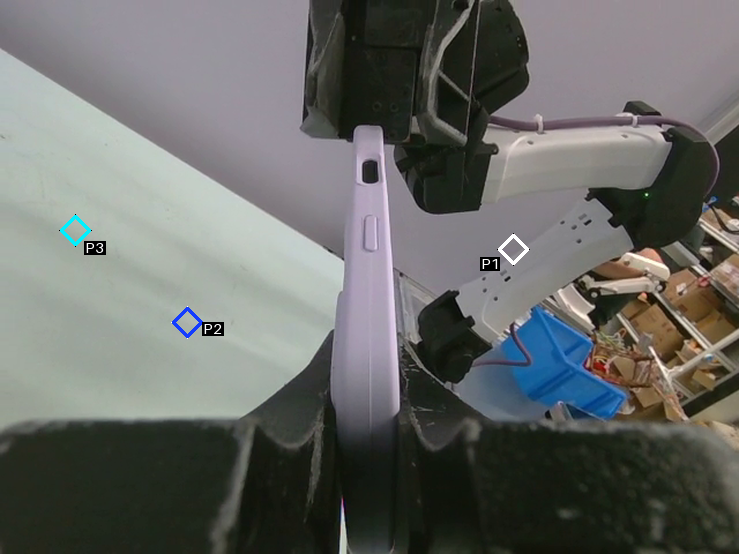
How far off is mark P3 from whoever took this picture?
457 mm
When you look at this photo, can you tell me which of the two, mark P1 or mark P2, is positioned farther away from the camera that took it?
mark P1
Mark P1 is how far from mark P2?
633 mm
